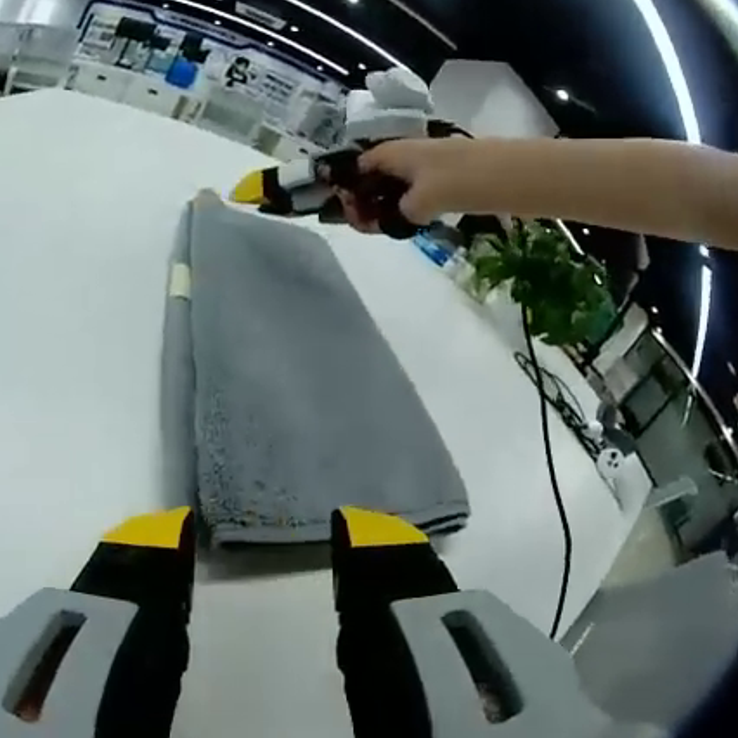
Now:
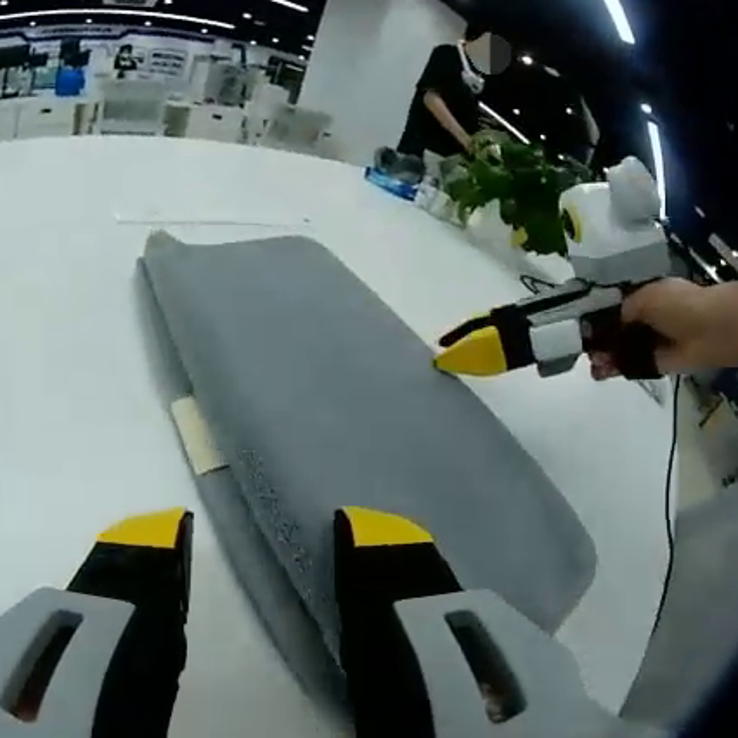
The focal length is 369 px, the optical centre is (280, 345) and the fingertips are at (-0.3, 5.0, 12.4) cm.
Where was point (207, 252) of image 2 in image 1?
[240, 215]
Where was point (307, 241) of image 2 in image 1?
[322, 240]
